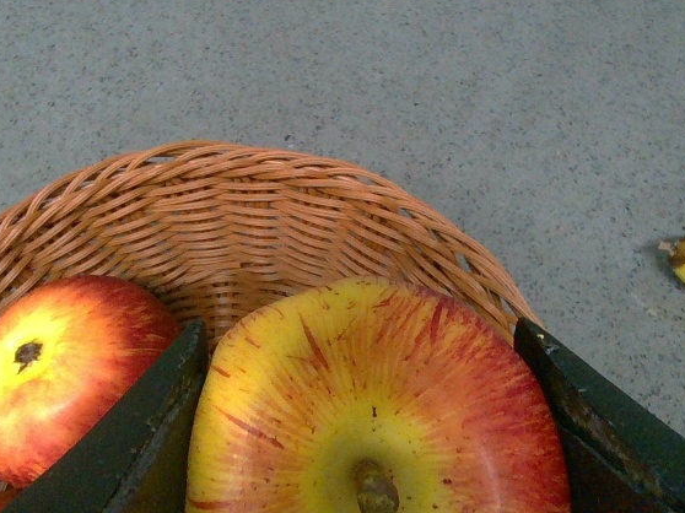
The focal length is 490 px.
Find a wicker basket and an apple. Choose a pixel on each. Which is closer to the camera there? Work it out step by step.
Wicker basket: at (225, 227), depth ≈ 21.1 cm
Apple: at (363, 393), depth ≈ 7.5 cm
Compare the depths: 7.5 < 21.1
Answer: apple
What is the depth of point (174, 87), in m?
0.301
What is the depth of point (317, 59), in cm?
31.5
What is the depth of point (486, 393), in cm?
7.5
